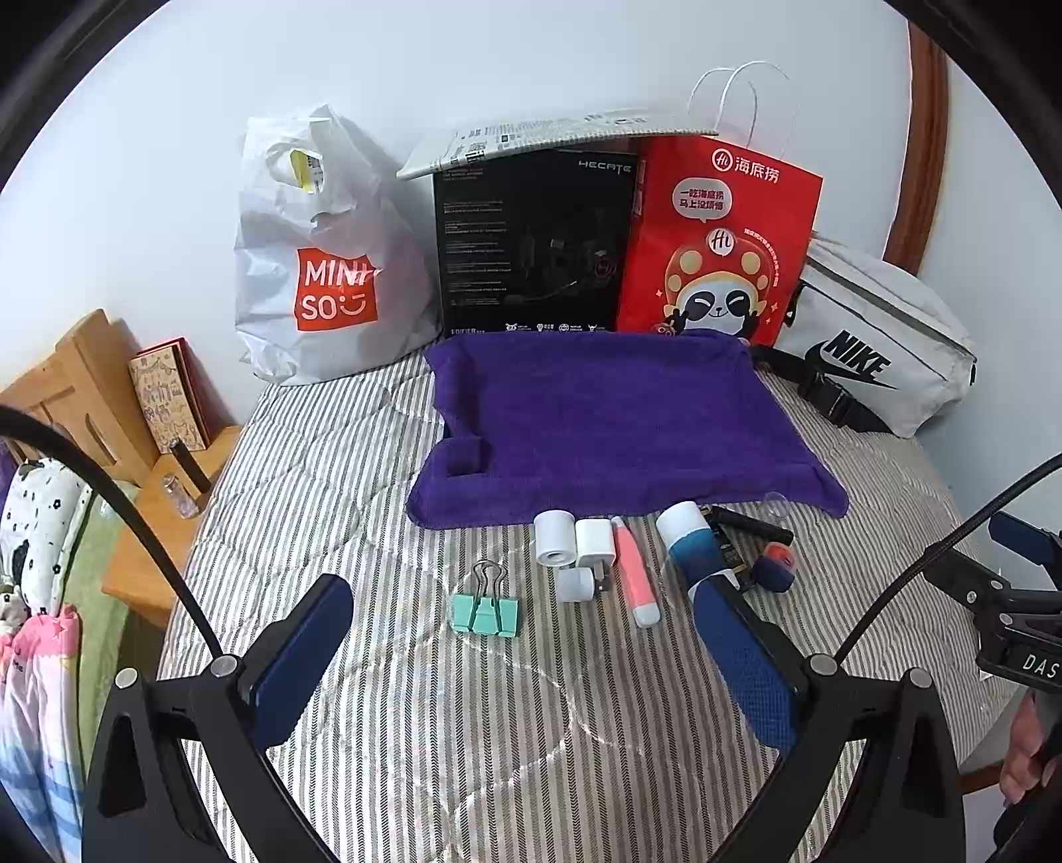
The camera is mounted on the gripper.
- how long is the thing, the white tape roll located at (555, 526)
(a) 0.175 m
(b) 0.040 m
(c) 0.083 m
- (b) 0.040 m
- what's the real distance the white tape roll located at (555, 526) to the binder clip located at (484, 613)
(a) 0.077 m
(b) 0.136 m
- (a) 0.077 m
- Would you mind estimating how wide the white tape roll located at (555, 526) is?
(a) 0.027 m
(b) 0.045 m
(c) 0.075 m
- (a) 0.027 m
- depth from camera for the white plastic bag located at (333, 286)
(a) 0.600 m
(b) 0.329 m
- (b) 0.329 m
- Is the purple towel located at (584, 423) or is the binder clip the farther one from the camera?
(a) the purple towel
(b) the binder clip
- (a) the purple towel
